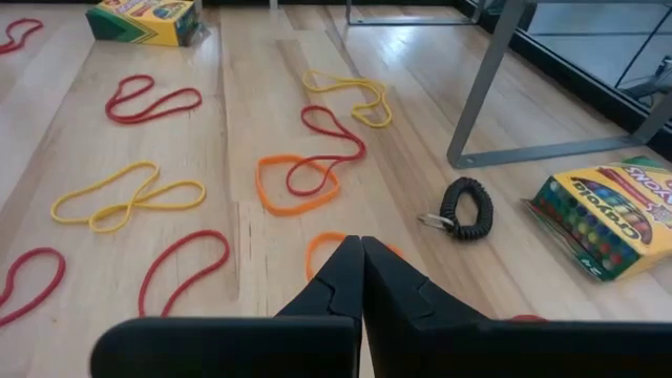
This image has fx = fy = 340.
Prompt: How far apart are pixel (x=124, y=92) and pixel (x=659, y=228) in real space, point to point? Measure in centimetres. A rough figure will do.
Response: Around 43 centimetres.

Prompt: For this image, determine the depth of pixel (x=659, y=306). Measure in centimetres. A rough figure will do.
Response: Pixel (x=659, y=306) sits about 20 centimetres away.

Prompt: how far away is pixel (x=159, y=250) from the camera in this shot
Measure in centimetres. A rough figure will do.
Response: Roughly 20 centimetres from the viewpoint.

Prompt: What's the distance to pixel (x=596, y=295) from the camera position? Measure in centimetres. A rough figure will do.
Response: I'd estimate 20 centimetres.

